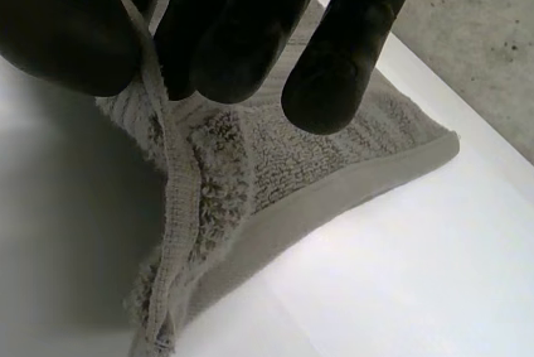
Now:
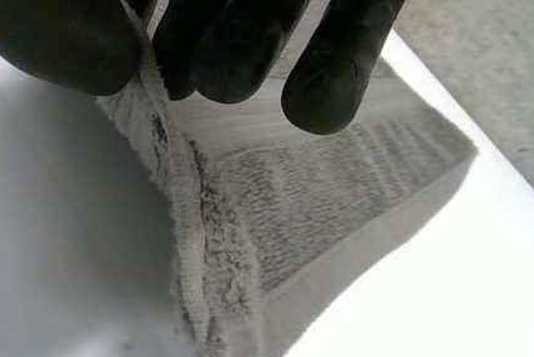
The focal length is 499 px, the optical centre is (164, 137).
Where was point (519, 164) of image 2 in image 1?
out of view
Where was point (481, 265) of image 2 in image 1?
out of view
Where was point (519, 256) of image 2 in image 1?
out of view
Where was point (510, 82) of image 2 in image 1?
out of view
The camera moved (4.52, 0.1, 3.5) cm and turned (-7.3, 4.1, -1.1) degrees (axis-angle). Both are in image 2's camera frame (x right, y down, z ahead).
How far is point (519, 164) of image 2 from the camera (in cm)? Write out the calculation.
Match in image 1: out of view, so can't triangulate
Estimated depth ≈ 53.3 cm
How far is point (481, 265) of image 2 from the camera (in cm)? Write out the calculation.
Match in image 1: out of view, so can't triangulate
Estimated depth ≈ 38.3 cm
